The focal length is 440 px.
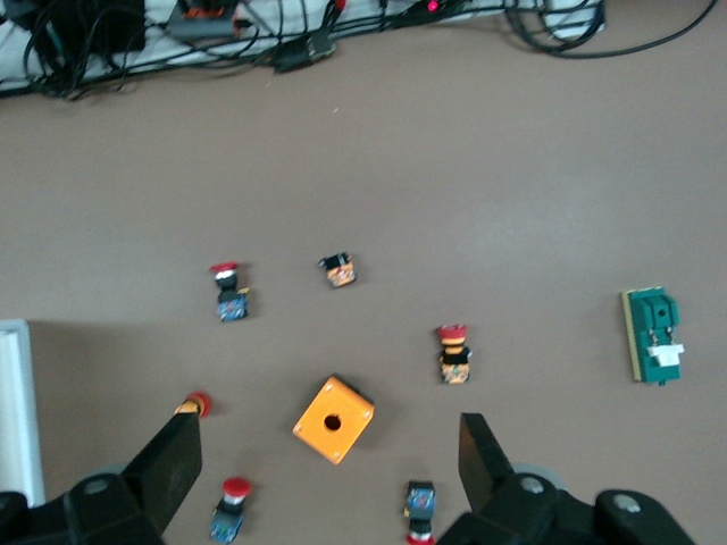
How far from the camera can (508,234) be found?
1.976 ft

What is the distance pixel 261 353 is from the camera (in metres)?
0.621

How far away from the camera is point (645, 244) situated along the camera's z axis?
590mm

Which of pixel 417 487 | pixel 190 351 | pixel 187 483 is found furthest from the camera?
pixel 190 351

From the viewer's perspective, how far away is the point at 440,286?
60.7cm

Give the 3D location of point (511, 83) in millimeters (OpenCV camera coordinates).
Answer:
(201, -269, 605)

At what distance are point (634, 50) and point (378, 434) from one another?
0.632m

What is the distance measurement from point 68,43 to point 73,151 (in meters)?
0.145

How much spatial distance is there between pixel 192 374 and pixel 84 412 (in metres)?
0.173

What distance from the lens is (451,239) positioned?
60.7 cm

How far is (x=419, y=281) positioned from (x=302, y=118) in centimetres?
28.3

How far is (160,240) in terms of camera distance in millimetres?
634

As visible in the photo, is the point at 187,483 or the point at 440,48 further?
the point at 440,48

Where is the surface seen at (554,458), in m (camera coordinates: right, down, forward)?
(0.255, 0.245, 0.592)

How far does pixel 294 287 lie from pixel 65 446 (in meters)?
0.412

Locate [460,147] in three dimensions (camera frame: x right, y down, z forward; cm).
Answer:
(13.0, -18.1, 60.9)

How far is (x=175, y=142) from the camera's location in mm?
635

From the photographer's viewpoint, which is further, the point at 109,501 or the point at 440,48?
the point at 440,48

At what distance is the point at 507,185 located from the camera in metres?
0.604

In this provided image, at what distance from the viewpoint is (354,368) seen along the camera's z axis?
612 millimetres

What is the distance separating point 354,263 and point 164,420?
1.166 ft

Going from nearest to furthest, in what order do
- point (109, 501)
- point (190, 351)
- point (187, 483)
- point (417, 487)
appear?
point (109, 501), point (187, 483), point (417, 487), point (190, 351)
